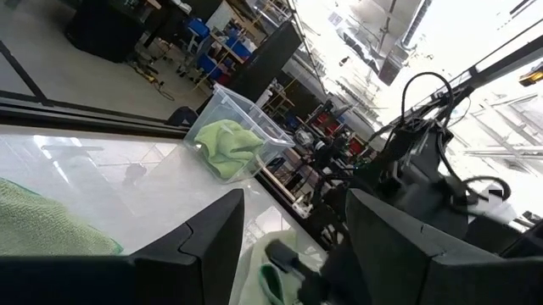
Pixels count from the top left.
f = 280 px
From the viewpoint of this photo, the surface at x=417, y=47 is 148.8 in away.
Straight-line distance, the surface at x=377, y=78 to the surface at x=183, y=148: 184.8 in.
The estimated distance from the surface at x=342, y=192 to the surface at x=82, y=163 is 22.4 in.
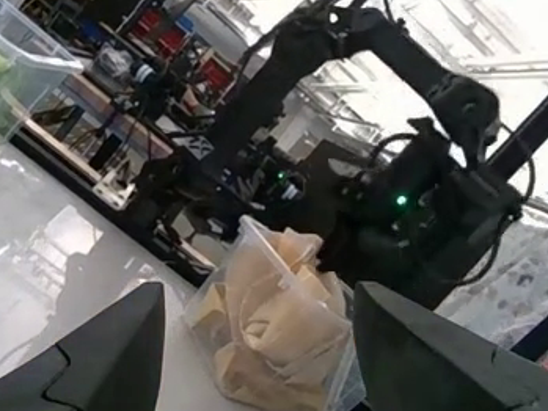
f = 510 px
From the viewpoint of this photo, the surface at x=179, y=253 is 29.5 in away.
Straight-line distance, the surface at x=148, y=174 to the surface at x=184, y=112: 42.6 in.
The estimated distance from the surface at x=360, y=207 to the surface at x=179, y=253 is 10.9 in.
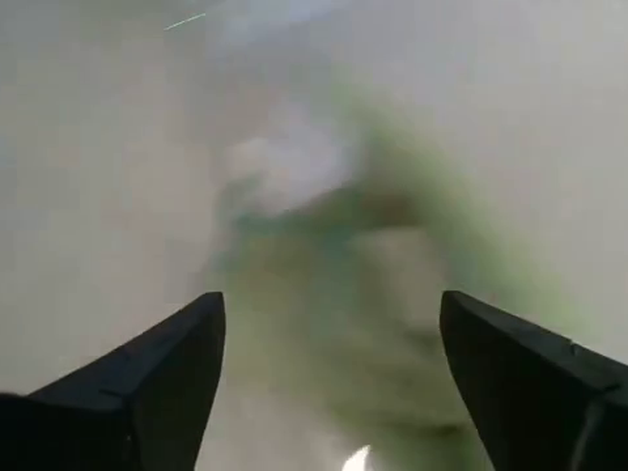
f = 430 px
From the viewpoint of this photo, the surface at x=428, y=35 is 11.6 in away.
Straight-line distance, the surface at x=394, y=348 to the surface at x=25, y=356: 10.1 in.
The estimated distance from the surface at x=7, y=224 to the surface at x=428, y=35 is 13.3 in.
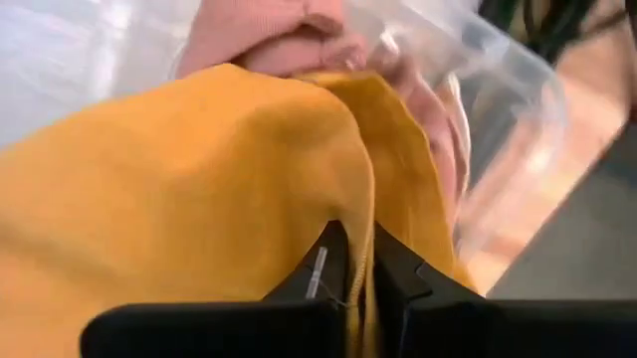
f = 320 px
From the viewpoint of this photo, the surface at x=159, y=71 is 11.0 in away.
Straight-line distance, the surface at x=76, y=192 to the surface at x=159, y=71: 6.2 in.
The estimated distance from the surface at x=462, y=93 to the surface at x=455, y=52 is 1.6 in.
